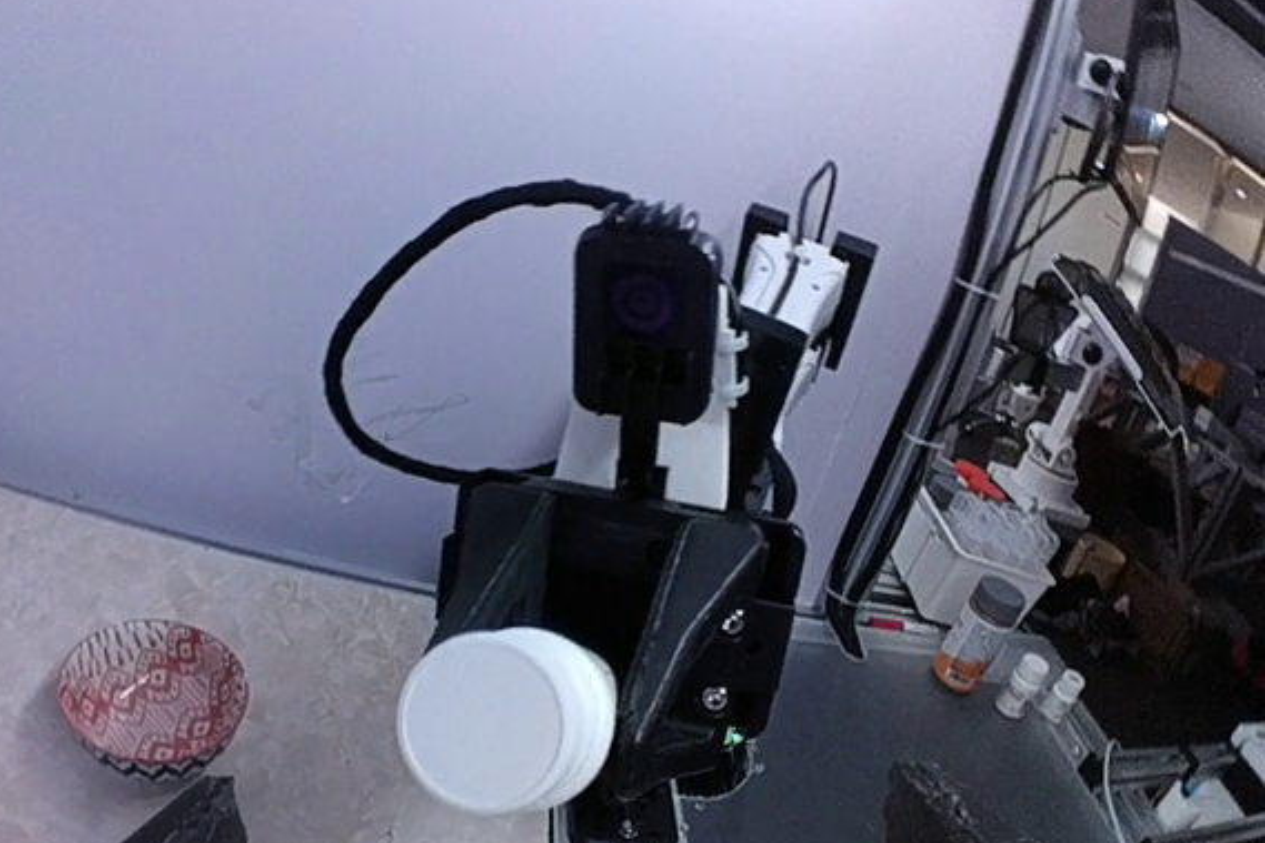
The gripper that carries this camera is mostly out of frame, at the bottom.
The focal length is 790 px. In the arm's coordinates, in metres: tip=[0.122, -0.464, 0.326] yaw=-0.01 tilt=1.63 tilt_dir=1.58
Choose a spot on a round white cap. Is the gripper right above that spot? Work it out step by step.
Round white cap: at (501, 715)
Spot straight below the gripper: below the image
Error right in the image ≈ -0.009 m
Error up in the image ≈ 0.019 m
Image right, in the arm's axes = (cos(yaw), sin(yaw)) = (cos(-0.01), sin(-0.01)) = (1.000, -0.010)
Image up, in the arm's axes = (-sin(yaw), cos(yaw)) = (0.010, 1.000)
Move = error right · image right + error up · image up = -0.009 · (1.000, -0.010) + 0.019 · (0.010, 1.000) = (-0.009, 0.019) m
Goal = tip + move = (0.122, -0.464) + (-0.009, 0.019) = (0.113, -0.445) m
Length of the move = √((-0.009)² + 0.019²) = 0.021 m
Lined up (within 0.02 m)? 0.021 ≥ 0.02, so no
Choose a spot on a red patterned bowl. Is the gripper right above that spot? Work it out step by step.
Red patterned bowl: at (150, 688)
Spot straight below the gripper: below the image
Error right in the image ≈ -0.203 m
Error up in the image ≈ 0.276 m
Image right, in the arm's axes = (cos(yaw), sin(yaw)) = (cos(-0.01), sin(-0.01)) = (1.000, -0.010)
Image up, in the arm's axes = (-sin(yaw), cos(yaw)) = (0.010, 1.000)
Move = error right · image right + error up · image up = -0.203 · (1.000, -0.010) + 0.276 · (0.010, 1.000) = (-0.200, 0.278) m
Goal = tip + move = (0.122, -0.464) + (-0.200, 0.278) = (-0.078, -0.186) m
Length of the move = √((-0.200)² + 0.278²) = 0.342 m
Lined up (within 0.02 m)? 0.342 ≥ 0.02, so no
